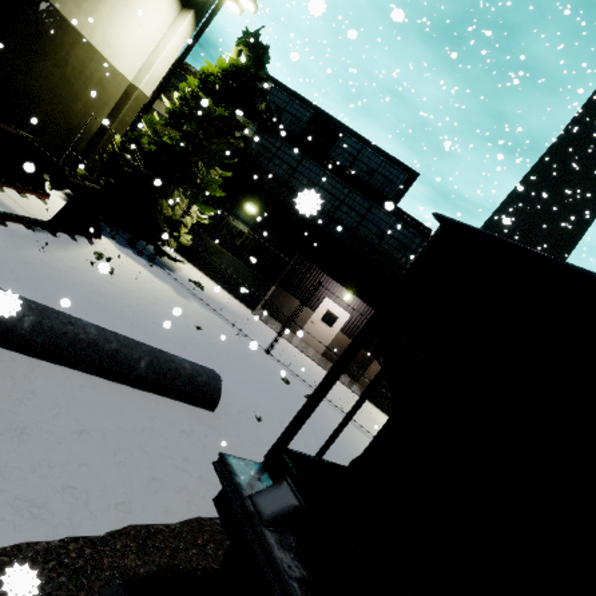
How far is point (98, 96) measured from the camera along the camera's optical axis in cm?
1509

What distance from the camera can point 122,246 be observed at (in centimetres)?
1436

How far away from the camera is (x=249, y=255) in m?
19.9

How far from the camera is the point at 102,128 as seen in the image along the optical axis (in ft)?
53.5

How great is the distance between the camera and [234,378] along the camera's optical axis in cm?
1082

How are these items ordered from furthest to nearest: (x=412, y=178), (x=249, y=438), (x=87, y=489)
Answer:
(x=412, y=178), (x=249, y=438), (x=87, y=489)

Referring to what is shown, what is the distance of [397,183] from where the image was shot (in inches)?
884

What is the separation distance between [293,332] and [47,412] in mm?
17095

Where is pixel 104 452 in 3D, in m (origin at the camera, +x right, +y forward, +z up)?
(-2.42, 5.36, -1.92)

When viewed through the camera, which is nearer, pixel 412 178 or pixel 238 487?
pixel 238 487

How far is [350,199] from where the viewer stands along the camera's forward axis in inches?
774

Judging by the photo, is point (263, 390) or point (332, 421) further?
point (332, 421)

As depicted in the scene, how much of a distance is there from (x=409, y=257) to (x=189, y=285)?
991 cm

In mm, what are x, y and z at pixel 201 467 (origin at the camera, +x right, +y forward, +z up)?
(-1470, 6594, -2501)

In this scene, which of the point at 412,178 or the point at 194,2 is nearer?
the point at 194,2

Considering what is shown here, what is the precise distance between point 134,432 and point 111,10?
13983 millimetres

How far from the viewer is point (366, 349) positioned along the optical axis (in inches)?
864

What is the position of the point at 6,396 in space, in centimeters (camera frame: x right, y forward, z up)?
(-348, 491, -117)

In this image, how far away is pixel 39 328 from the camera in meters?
5.87

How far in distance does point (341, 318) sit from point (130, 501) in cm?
1747

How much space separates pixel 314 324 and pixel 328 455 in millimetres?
11421

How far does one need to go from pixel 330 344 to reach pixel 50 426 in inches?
692

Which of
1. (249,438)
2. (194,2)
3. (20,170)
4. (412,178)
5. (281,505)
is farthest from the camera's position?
(412,178)
